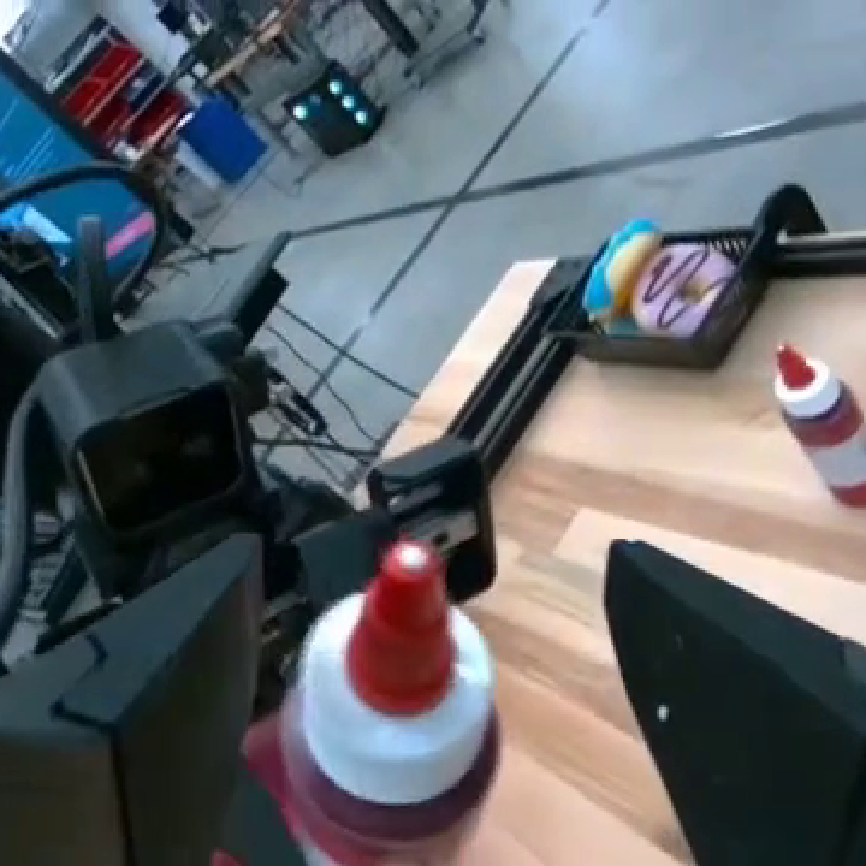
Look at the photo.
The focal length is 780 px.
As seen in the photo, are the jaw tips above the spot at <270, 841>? yes
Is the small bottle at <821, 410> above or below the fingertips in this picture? above
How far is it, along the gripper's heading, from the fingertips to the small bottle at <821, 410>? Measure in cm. 28.6 cm
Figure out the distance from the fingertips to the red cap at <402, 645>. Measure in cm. 1.2 cm
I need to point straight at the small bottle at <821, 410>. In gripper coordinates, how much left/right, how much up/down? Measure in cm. 22.5 cm right, then 7.3 cm down
